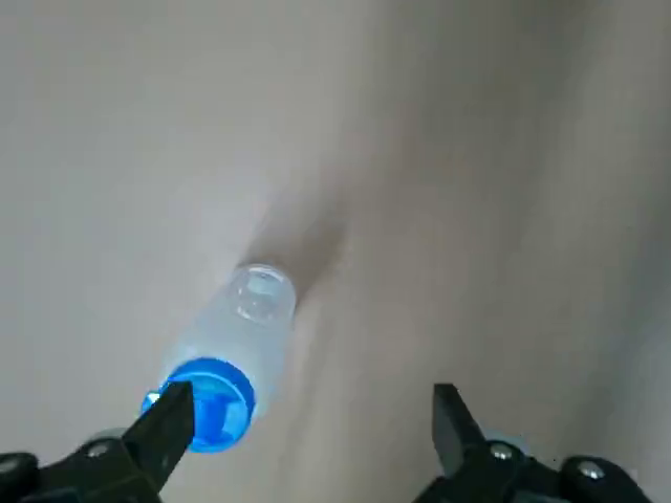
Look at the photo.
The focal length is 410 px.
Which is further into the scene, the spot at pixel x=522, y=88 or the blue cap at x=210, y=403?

the spot at pixel x=522, y=88

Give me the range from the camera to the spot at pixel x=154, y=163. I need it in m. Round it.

roughly 0.46 meters

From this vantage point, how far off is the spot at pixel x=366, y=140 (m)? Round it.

roughly 0.46 meters

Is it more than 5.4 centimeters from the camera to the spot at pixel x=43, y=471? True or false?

true

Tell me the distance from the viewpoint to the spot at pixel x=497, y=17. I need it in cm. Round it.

roughly 44 centimeters

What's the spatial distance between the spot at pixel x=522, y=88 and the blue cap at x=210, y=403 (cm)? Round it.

roughly 45 centimeters

